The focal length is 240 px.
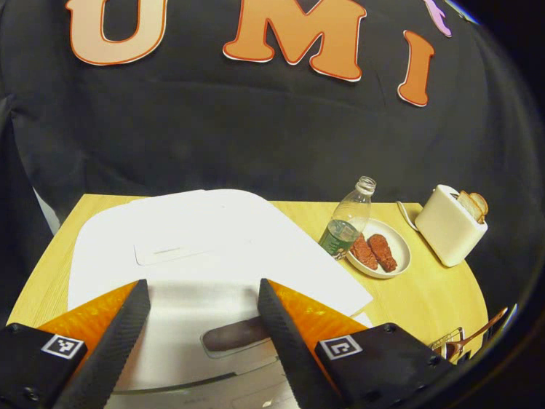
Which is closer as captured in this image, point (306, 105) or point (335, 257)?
point (335, 257)

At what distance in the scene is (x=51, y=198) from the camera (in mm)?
573

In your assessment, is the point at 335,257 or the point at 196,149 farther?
the point at 196,149

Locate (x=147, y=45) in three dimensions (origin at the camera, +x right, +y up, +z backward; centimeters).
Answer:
(-25.2, 42.2, -35.8)

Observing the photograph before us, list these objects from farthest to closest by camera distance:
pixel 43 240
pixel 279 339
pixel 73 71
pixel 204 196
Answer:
1. pixel 43 240
2. pixel 73 71
3. pixel 204 196
4. pixel 279 339

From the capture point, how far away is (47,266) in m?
0.284

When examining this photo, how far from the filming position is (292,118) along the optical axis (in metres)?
0.560

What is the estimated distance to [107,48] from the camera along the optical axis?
0.331m

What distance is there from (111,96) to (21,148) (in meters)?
0.432

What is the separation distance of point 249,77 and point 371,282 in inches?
22.76

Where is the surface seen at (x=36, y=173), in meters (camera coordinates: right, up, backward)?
(-0.800, 0.118, -0.488)

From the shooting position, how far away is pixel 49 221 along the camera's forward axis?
2.037ft

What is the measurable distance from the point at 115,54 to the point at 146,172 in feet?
1.278

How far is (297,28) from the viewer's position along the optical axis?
1.310 feet

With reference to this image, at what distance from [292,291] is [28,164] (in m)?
0.910

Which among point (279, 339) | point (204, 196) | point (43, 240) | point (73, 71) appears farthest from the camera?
point (43, 240)

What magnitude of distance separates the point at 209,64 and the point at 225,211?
41.6 cm

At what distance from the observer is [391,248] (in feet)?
1.767

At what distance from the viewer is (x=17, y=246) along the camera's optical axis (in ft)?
1.403

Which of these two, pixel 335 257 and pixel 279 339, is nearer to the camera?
pixel 279 339

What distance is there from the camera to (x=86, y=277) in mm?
134

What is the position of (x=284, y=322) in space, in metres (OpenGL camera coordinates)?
(0.011, -0.068, -0.106)

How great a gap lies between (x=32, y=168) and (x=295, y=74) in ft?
2.976
